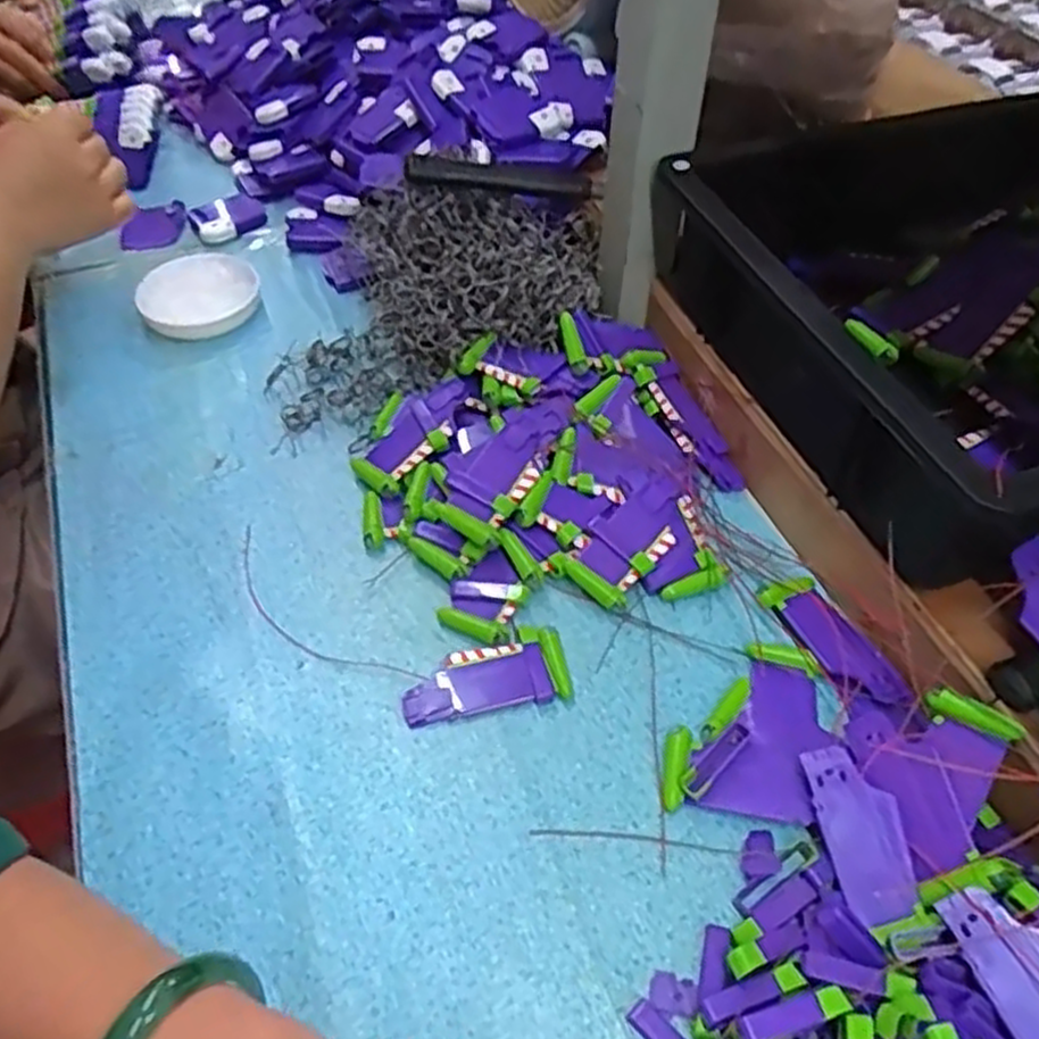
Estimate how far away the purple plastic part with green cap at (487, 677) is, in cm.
47.1
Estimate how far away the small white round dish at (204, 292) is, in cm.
68.5
